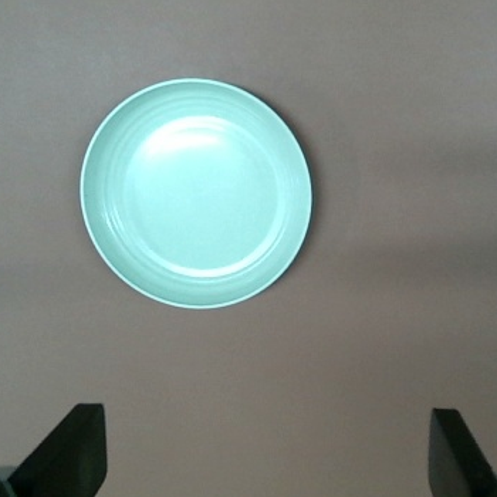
How far must I translate sideways so my jaws align with the matching pale mint-green plate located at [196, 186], in centimeters? Tell me briefly. Answer: About 8.6 centimetres left, I think.
Ignoring left-right and up-down, how far ahead of the fingers along the gripper's axis is the matching pale mint-green plate, in centimeters? Tell me briefly. Answer: About 33.4 centimetres, forward only.
Does the hand have to go higher or lower in its camera image to point at the matching pale mint-green plate? Tell me briefly. Answer: Up, in the image.
